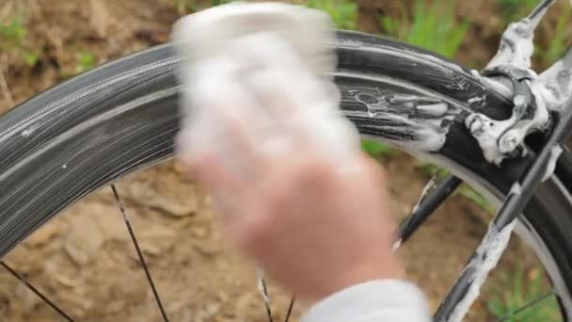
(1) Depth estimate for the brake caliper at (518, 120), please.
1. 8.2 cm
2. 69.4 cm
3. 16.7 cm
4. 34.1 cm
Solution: 2
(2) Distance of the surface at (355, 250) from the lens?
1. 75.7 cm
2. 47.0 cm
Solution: 2
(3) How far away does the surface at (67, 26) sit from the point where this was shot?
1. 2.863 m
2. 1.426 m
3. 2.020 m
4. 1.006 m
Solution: 4
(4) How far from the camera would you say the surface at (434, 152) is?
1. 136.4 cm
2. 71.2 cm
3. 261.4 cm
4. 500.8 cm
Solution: 2
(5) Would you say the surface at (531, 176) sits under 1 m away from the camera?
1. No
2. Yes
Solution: 2
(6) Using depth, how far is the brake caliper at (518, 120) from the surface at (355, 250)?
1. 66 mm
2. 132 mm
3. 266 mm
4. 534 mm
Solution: 3
